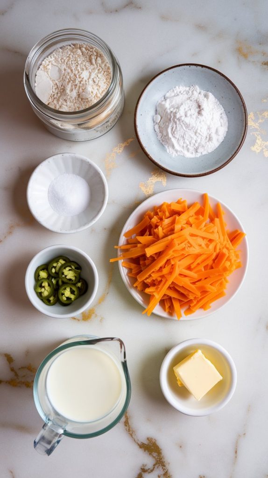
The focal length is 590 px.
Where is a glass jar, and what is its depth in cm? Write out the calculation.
Pixel: (86, 116)
Edge pixels: (50, 33), (96, 137)
Size in pixels = √((96 − 50)² + (137 − 33)²) = 114 px
Actual size ≈ 12.3 cm
Distance = focal length × actual size ÷ size in pixels = 590 × 12.3 ÷ 114 = 63.7 cm
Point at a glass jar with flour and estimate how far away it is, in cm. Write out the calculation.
Pixel: (74, 84)
Edge pixels: (54, 31), (95, 137)
Size in pixels = √((95 − 54)² + (137 − 31)²) = 114 px
Actual size ≈ 12.4 cm
Distance = focal length × actual size ÷ size in pixels = 590 × 12.4 ÷ 114 = 64.2 cm
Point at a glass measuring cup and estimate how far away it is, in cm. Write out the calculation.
Pixel: (57, 417)
Edge pixels: (41, 453), (115, 338)
Size in pixels = √((115 − 41)² + (453 − 338)²) = 137 px
Actual size ≈ 14.4 cm
Distance = focal length × actual size ÷ size in pixels = 590 × 14.4 ÷ 137 = 62.0 cm
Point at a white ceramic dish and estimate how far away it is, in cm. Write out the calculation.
Pixel: (190, 200)
Edge pixels: (151, 196), (222, 305)
Size in pixels = √((222 − 151)² + (305 − 196)²) = 130 px
Actual size ≈ 15.1 cm
Distance = focal length × actual size ÷ size in pixels = 590 × 15.1 ÷ 130 = 68.5 cm
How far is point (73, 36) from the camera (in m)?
0.66
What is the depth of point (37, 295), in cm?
66.7
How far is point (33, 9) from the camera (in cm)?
71.1
